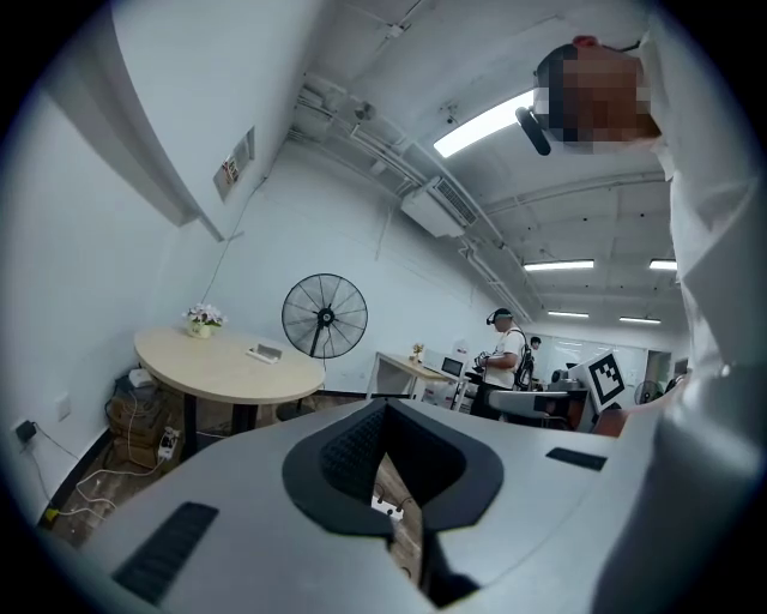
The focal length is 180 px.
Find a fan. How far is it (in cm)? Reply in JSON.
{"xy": [324, 309], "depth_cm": 162.7}
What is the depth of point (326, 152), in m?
1.982
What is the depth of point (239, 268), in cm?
166.7
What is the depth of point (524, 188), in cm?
202.2
